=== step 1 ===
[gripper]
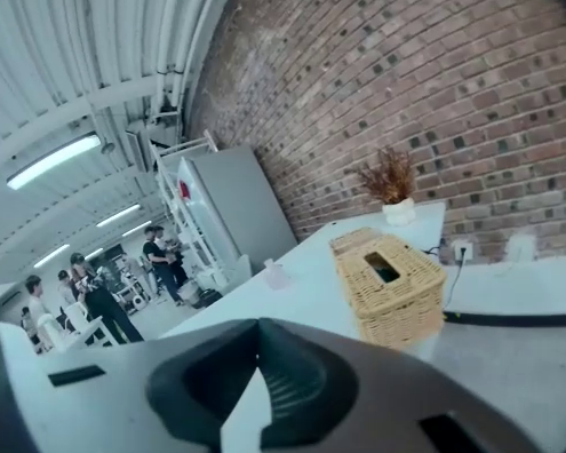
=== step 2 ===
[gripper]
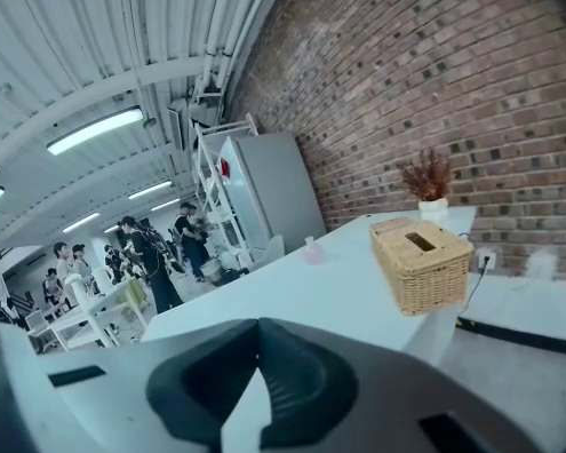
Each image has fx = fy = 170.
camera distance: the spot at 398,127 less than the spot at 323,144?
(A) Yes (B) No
A
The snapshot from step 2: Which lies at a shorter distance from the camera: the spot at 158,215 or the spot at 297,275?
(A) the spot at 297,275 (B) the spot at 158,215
A
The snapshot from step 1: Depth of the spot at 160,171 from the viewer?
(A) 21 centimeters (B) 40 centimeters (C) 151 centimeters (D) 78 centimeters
C
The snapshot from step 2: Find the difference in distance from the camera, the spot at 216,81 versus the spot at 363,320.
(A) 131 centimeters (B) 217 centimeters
A
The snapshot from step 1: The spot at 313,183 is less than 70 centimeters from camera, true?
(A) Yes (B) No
B
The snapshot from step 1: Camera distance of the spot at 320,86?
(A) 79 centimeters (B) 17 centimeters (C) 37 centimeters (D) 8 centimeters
A
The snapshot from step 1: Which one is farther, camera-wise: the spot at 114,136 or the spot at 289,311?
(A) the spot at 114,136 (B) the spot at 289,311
A
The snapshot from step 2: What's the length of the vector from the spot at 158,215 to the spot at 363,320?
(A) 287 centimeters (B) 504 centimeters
B
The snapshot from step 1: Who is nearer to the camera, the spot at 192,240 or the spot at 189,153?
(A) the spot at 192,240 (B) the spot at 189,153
B
